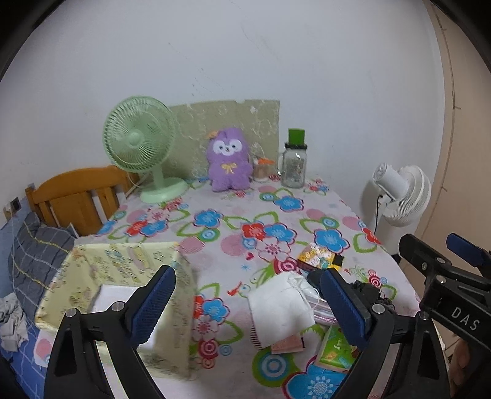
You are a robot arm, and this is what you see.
The real-world width of the purple plush toy is close to 12.7 centimeters.
The 3D distance between the white fan at (406, 187) and the purple plush toy at (227, 153) comes to 72.5 centimeters.
